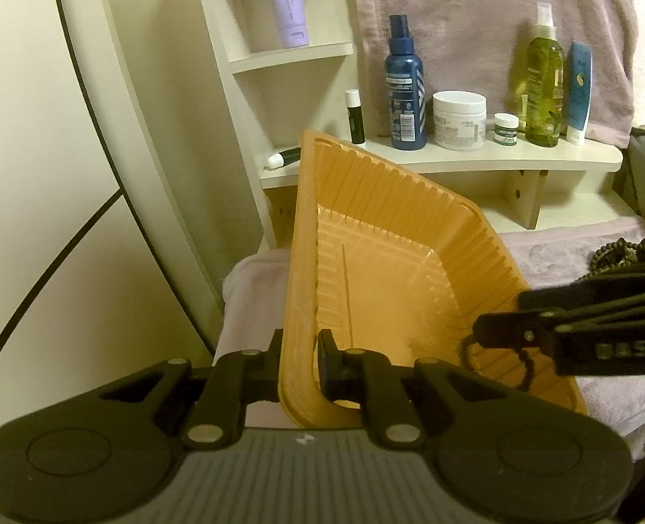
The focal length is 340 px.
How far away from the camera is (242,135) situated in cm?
31.9

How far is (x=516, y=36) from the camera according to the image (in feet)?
0.94

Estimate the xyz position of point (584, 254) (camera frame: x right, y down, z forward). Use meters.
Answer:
(0.319, -0.007, 0.318)

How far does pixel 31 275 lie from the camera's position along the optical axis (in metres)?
0.25

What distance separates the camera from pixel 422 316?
0.27 m

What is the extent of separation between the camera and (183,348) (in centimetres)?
56.2

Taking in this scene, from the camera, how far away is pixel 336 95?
376 millimetres

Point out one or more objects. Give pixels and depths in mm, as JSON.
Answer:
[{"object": "orange tray", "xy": [304, 240], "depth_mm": 160}]

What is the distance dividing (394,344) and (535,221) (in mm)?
283

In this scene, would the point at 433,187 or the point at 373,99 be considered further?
the point at 373,99

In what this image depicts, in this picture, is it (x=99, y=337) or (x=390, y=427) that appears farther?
(x=99, y=337)

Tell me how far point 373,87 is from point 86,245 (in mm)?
396

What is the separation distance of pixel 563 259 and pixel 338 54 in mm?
327

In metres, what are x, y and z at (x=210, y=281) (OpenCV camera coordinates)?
(-0.194, 0.034, 0.562)

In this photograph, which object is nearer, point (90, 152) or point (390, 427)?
point (390, 427)

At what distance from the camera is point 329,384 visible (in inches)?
3.79

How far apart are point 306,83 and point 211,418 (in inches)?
15.49

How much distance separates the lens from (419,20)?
0.965 feet
